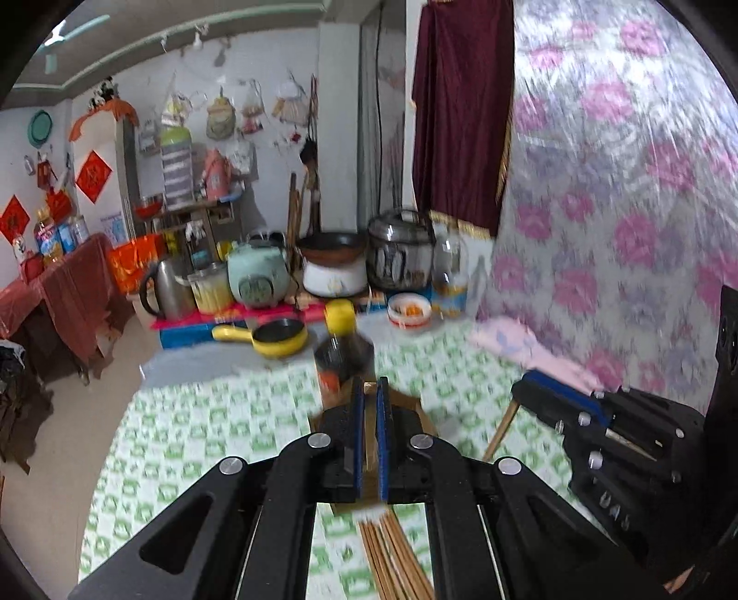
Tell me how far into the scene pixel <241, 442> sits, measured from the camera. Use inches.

approx. 17.3 in

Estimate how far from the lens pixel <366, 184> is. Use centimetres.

approx. 212.0 cm

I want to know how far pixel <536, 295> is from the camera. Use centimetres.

approx. 62.5 cm

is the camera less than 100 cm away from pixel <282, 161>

no

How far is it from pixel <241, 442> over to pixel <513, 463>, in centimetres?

approx. 50.2 cm

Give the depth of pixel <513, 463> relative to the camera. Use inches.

approx. 2.6 in

